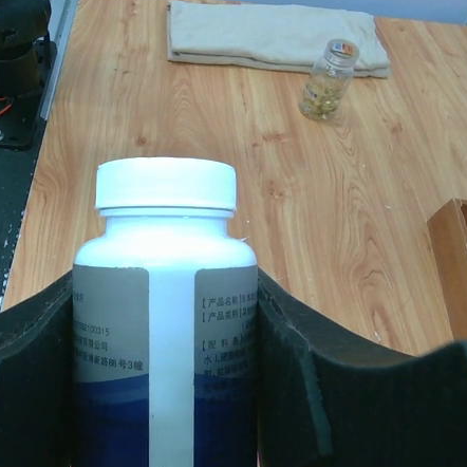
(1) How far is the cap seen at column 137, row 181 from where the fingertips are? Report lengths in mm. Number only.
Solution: 58
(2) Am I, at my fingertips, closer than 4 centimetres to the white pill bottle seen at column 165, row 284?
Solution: No
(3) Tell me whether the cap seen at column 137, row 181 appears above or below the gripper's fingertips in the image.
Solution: Above
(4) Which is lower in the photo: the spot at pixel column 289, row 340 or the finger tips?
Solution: The spot at pixel column 289, row 340
